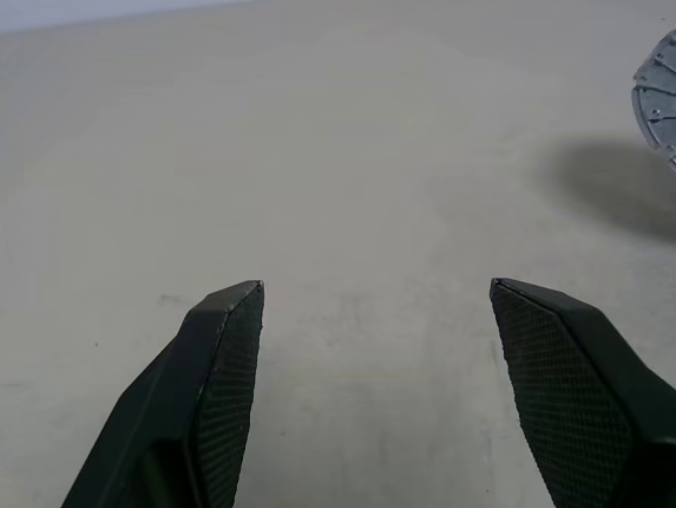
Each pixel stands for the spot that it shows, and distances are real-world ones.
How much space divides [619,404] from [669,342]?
0.474 ft

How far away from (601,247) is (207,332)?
0.652 feet

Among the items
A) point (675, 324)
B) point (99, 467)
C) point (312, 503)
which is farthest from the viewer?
point (675, 324)

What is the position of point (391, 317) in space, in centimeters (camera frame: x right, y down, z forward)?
(2.0, 2.4, 18.0)

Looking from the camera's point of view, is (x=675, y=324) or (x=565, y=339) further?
(x=675, y=324)

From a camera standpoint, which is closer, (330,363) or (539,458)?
(539,458)

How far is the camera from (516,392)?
9.4cm

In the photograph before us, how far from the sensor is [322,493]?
132 mm

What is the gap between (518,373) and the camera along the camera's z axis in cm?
9.3

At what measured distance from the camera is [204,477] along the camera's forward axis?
0.204 ft

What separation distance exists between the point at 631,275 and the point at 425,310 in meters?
0.094

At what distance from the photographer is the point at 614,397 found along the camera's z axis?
62 millimetres

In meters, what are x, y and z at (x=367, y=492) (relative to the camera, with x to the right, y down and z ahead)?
(0.008, 0.068, 0.132)

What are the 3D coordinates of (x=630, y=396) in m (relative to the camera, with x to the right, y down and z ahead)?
(0.039, 0.019, 0.062)

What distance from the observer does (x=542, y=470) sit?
8.3cm

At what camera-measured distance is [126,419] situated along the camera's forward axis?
0.061 metres

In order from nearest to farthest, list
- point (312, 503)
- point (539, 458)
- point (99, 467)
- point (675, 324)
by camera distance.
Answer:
point (99, 467)
point (539, 458)
point (312, 503)
point (675, 324)

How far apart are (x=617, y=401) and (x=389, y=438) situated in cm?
9.2

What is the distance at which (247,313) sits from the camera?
0.282 feet

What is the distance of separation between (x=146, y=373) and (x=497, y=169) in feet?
0.744

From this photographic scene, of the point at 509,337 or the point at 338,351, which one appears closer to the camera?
the point at 509,337

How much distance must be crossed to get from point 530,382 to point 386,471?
67mm

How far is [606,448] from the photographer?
6.3cm
